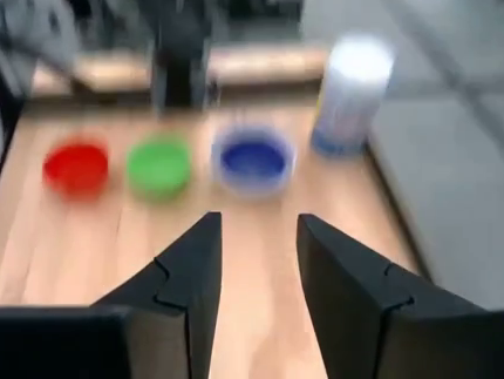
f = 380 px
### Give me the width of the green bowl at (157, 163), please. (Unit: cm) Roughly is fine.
Looks like 12 cm.

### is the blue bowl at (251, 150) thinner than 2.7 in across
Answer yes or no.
no

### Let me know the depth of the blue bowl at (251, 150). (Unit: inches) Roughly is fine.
Maybe 29 in.

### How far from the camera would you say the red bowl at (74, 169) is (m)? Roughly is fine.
The depth is 0.73 m.

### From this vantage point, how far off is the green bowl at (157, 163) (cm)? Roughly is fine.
The green bowl at (157, 163) sits about 74 cm away.

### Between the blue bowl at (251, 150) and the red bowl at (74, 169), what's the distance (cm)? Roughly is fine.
Somewhere around 34 cm.

